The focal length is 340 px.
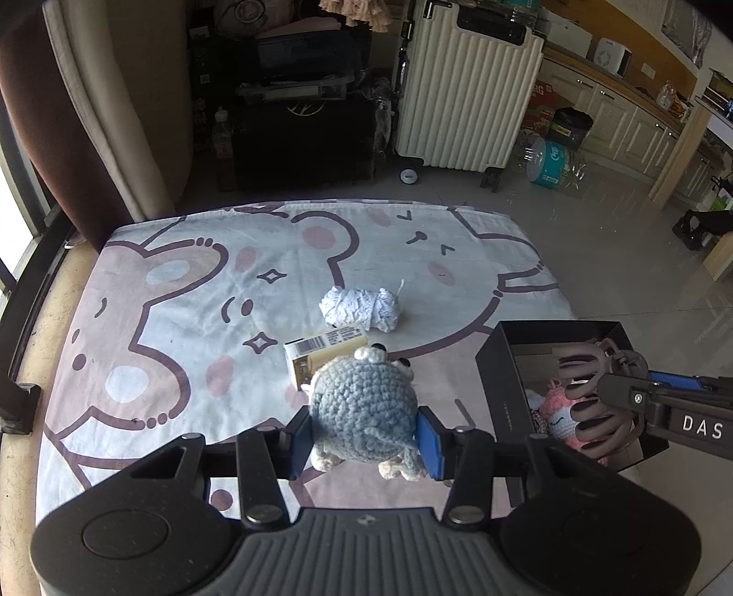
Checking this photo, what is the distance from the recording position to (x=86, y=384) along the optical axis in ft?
1.00

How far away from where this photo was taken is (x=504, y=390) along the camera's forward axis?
31.1 cm

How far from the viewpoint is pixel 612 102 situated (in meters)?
1.05

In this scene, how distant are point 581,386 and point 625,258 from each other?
1037mm

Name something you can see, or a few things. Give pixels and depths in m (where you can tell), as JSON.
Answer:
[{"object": "blue crochet toy", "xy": [364, 406], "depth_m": 0.133}, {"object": "white yarn ball", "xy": [360, 307], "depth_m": 0.350}, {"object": "cartoon blanket", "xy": [183, 294], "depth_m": 0.389}, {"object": "black box", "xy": [497, 367], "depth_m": 0.325}, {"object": "yellow carton", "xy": [321, 355]}]

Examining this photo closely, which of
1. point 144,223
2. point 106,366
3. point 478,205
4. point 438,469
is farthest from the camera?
point 478,205

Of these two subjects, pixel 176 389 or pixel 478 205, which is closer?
pixel 176 389

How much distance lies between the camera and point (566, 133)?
39.81 inches

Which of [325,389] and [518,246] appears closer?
[325,389]

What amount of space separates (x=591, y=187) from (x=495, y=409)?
1.40 m

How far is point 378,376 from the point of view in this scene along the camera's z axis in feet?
0.46

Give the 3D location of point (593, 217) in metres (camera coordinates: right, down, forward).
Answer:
(0.833, -0.427, 0.985)

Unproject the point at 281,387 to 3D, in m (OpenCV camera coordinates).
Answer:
(-0.084, 0.053, 0.332)

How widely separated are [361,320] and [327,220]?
0.681 ft

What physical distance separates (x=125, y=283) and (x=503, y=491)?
1.754 ft

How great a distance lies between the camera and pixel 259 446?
90 mm

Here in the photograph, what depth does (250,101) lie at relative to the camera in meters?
0.64

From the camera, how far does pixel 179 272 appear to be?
411 mm
